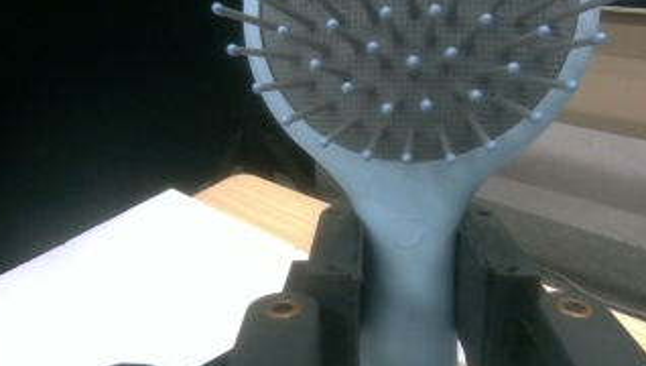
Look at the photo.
Tell me the distance between the camera and the handle at (409, 299). Answer in a sentence. -> The handle at (409, 299) has a depth from the camera of 89 mm.
Distance from the spot at pixel (636, 222) to the handle at (409, 299)? Answer in a sentence. -> The estimated distance from the spot at pixel (636, 222) to the handle at (409, 299) is 1839 mm.
How far are the spot at pixel (291, 37) and the spot at pixel (173, 346) from each other? Answer in a sentence. -> The distance of the spot at pixel (291, 37) from the spot at pixel (173, 346) is about 304 mm.
